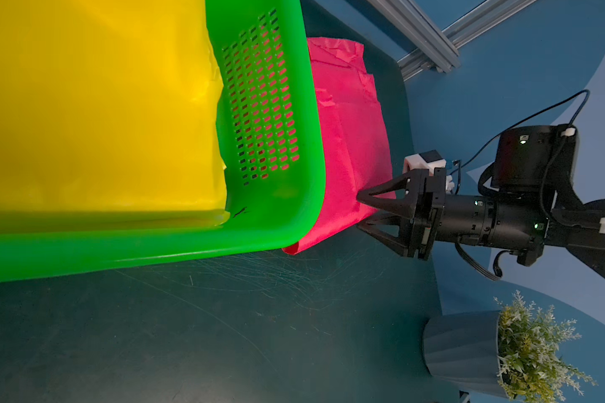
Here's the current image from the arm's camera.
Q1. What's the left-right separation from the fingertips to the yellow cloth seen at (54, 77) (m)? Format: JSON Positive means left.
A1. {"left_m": 0.114}

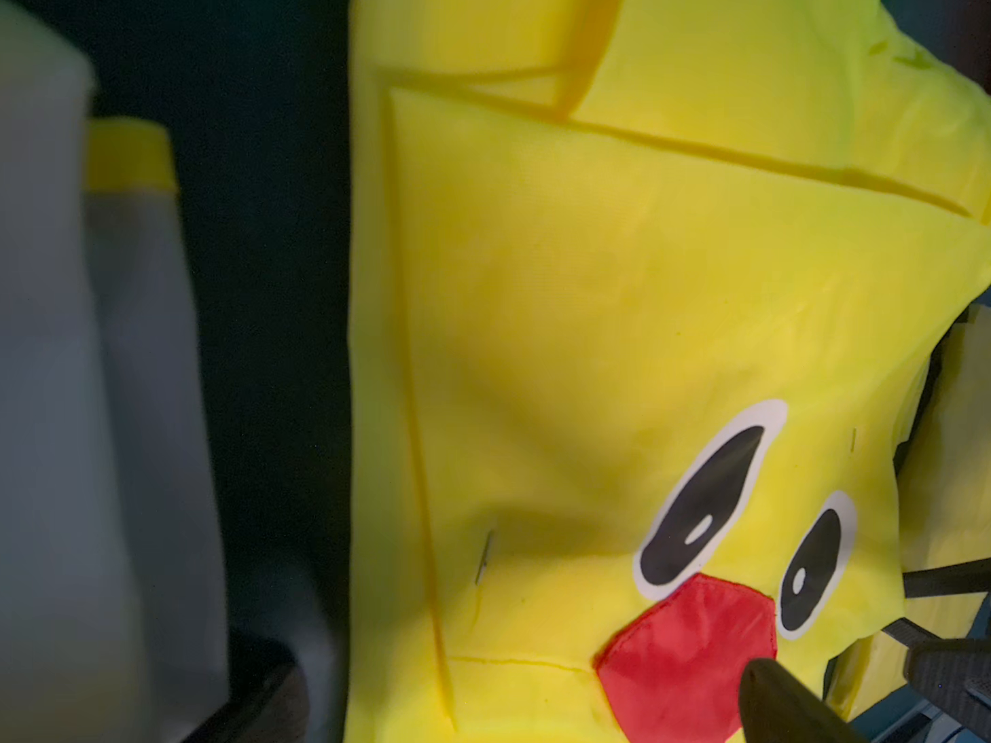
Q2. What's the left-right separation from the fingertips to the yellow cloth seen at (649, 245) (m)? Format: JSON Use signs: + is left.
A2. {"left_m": -0.024}

